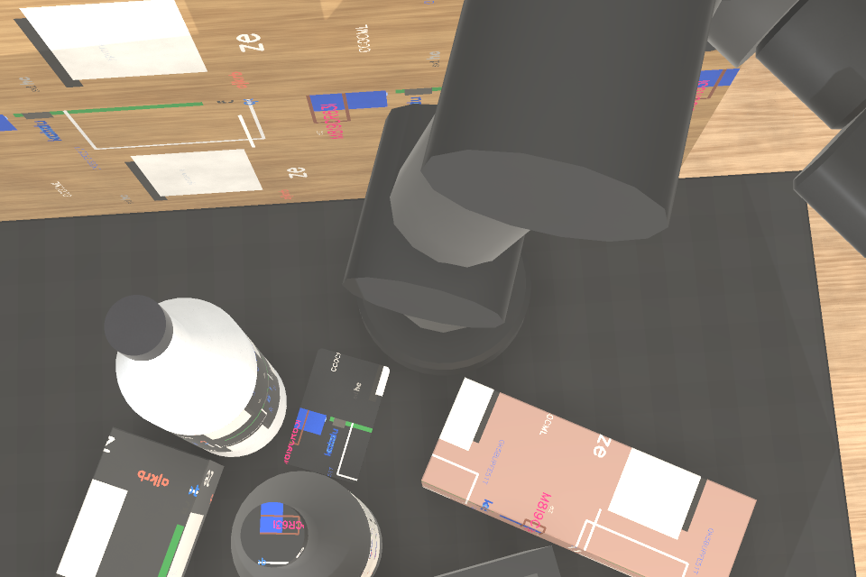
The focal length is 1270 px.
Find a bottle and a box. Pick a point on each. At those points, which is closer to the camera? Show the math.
Bottle: pixel (307, 535), depth ≈ 60.6 cm
Box: pixel (585, 489), depth ≈ 82.6 cm
Comparison: 60.6 < 82.6
Closer: bottle
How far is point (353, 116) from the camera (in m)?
1.203
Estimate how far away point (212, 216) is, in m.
0.940
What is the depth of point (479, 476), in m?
0.828
